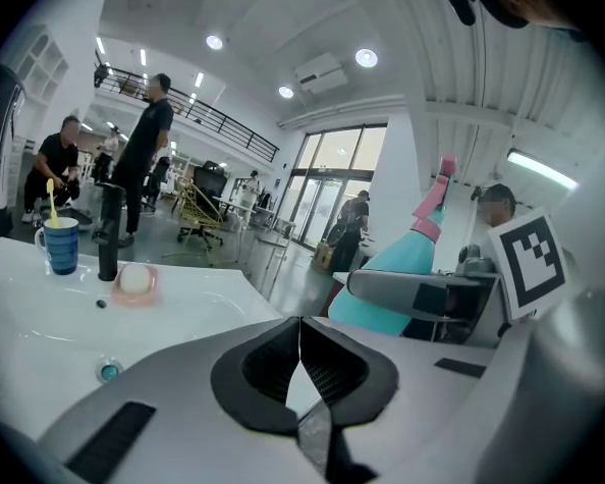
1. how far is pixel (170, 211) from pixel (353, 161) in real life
roughly 480.0 centimetres
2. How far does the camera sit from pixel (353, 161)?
roughly 405.7 centimetres
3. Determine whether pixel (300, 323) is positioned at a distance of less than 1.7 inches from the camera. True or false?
false
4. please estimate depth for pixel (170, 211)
roughly 257.3 centimetres
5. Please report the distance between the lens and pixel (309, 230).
roughly 476.5 centimetres
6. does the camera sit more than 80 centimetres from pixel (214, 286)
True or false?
false
